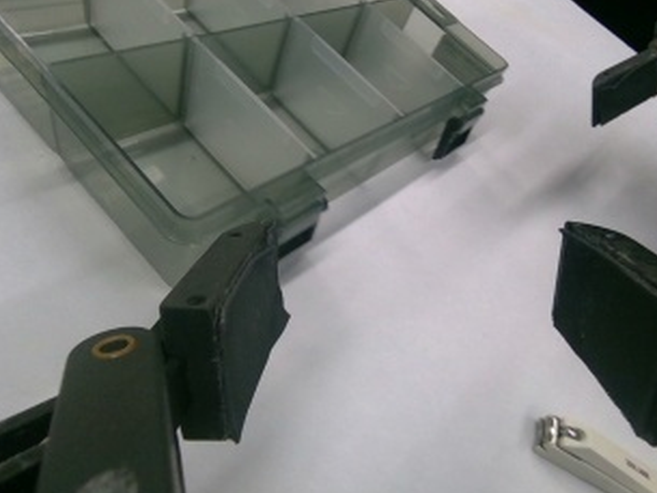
- Please estimate how far the spot at pixel 651,69 lies from the spot at pixel 300,194. Give it in inches.
- Around 7.4 inches
- Tell me: the spot at pixel 651,69 or the spot at pixel 205,72, which is nearer the camera?
- The spot at pixel 205,72
- how far past the spot at pixel 300,194 is the spot at pixel 63,33, depth-wise
Give it in inches.
- Around 2.1 inches
- So how far away from us is the spot at pixel 627,470 in this picture? Give it in inches.
- Around 6.1 inches
- How far is the spot at pixel 205,72 away from the spot at pixel 63,33? Give it in inches.
- Around 3.1 inches
